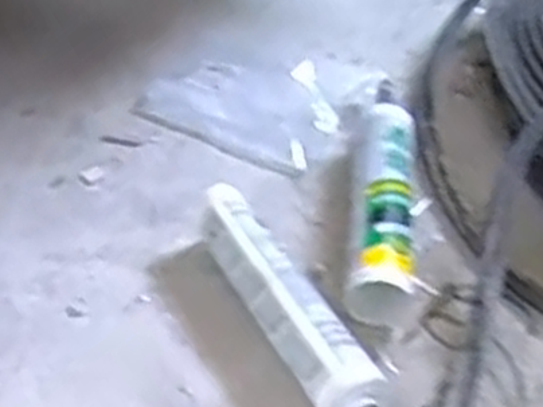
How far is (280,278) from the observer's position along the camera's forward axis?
2.334ft

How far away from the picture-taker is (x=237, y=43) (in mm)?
1023

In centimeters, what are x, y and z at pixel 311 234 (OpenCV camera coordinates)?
(3.3, 2.6, 82.6)

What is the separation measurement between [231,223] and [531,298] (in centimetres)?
23.0

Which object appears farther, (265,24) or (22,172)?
(265,24)

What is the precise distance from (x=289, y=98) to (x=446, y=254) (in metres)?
0.23

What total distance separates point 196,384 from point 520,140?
0.32 m

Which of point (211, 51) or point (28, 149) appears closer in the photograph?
point (28, 149)

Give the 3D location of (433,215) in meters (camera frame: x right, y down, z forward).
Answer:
(0.135, 0.010, 0.830)

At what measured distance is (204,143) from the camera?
0.91 metres

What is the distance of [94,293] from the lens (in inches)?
30.00

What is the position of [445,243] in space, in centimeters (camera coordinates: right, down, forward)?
(14.0, 3.3, 80.2)

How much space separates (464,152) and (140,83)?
1.065ft

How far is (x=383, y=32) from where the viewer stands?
106.0 centimetres

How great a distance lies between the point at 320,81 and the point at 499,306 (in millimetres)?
307

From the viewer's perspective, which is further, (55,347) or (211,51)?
(211,51)

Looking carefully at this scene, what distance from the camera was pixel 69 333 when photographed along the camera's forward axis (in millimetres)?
735

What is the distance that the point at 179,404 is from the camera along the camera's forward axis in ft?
2.24

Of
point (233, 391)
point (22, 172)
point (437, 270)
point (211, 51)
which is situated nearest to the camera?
point (233, 391)

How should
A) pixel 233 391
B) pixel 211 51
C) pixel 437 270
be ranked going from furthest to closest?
pixel 211 51, pixel 437 270, pixel 233 391

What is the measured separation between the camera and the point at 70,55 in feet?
3.27

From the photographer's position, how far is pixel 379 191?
0.78 meters

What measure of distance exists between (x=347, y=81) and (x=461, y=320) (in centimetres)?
29.5
